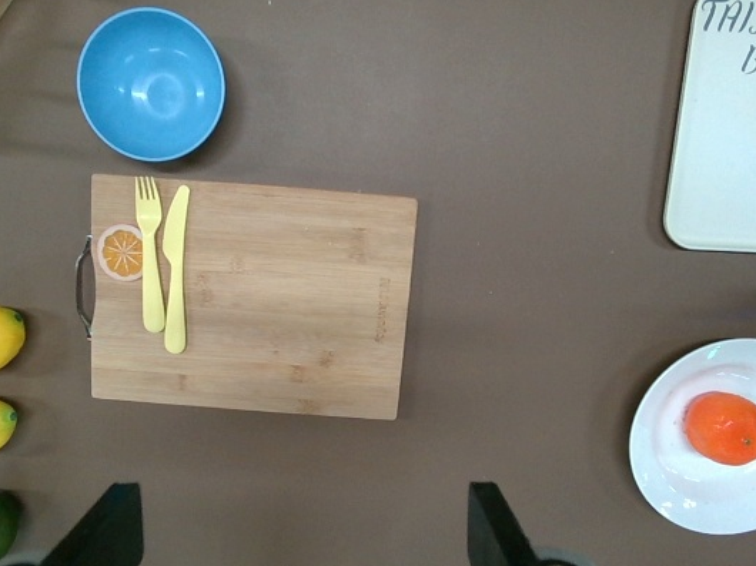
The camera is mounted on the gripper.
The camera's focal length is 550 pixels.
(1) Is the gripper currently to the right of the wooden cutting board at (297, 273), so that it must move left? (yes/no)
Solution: Yes.
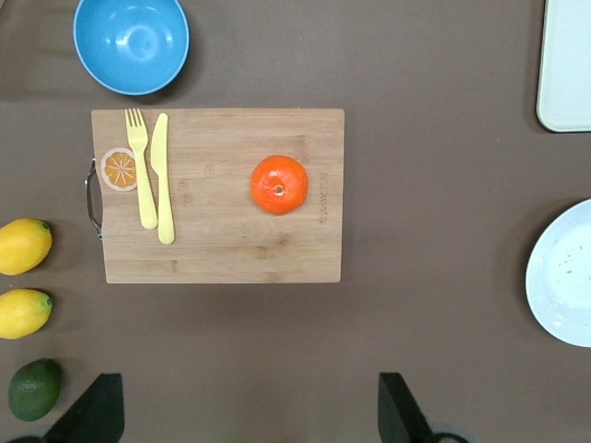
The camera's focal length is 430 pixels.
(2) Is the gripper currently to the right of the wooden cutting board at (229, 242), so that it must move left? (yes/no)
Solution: Yes.
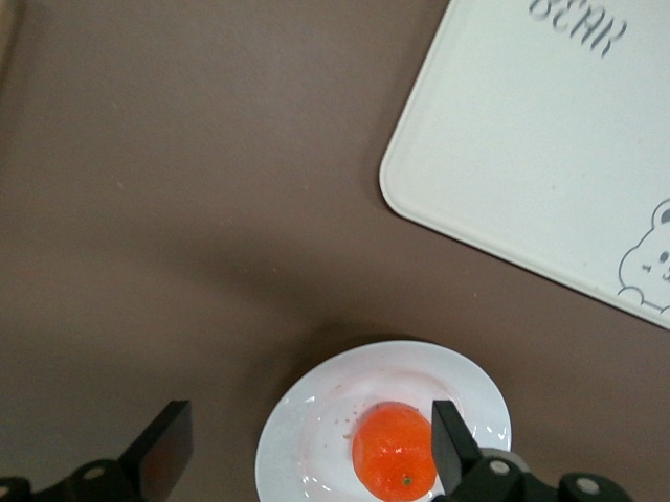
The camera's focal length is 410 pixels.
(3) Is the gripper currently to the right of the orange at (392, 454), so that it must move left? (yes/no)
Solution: No.
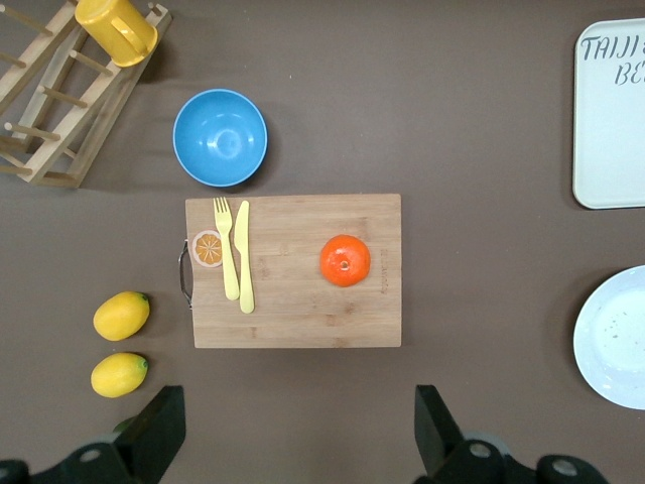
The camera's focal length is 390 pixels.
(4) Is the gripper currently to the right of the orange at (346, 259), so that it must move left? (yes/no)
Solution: No.
